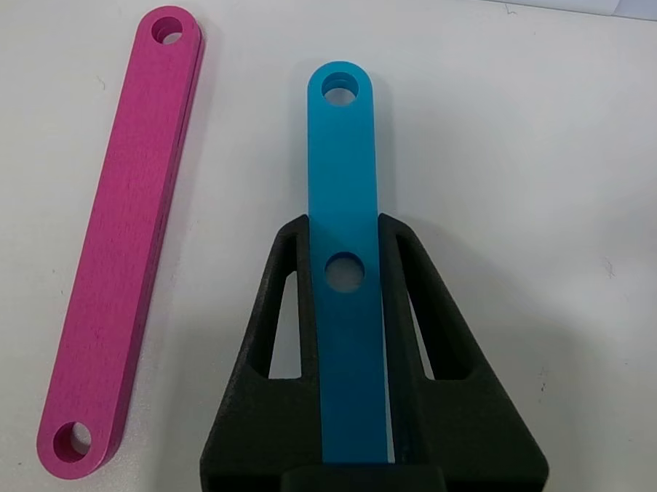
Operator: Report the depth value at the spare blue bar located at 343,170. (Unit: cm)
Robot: Its depth is about 12 centimeters.
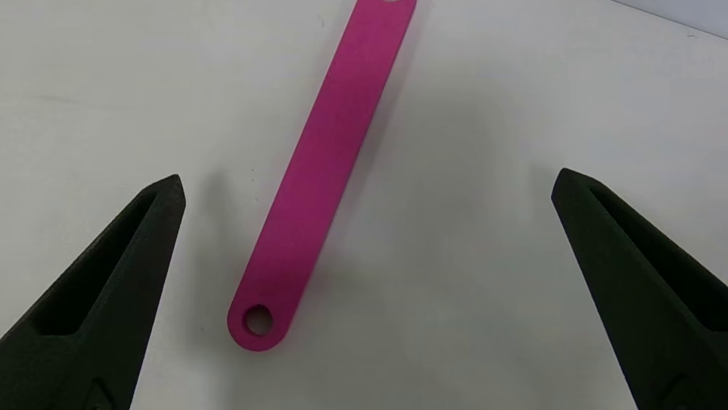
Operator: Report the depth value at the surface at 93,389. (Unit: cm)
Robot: Its depth is about 8 centimeters.
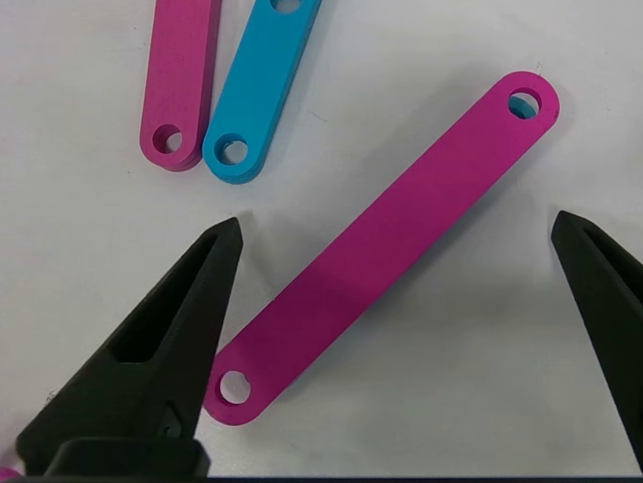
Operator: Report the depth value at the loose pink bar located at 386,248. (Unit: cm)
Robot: Its depth is about 12 centimeters.
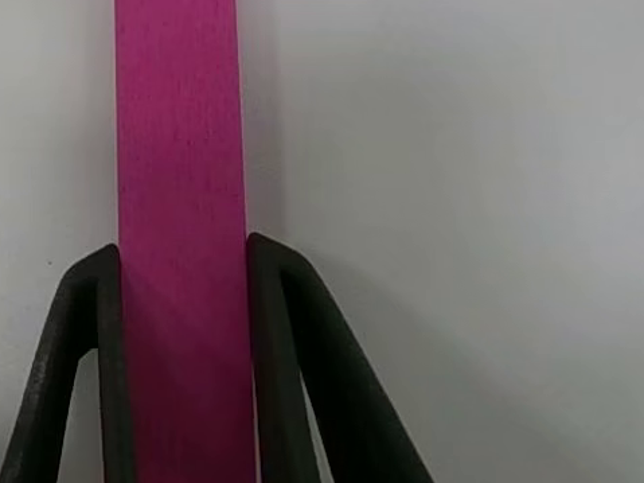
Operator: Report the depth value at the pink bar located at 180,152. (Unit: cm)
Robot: Its depth is about 12 centimeters.
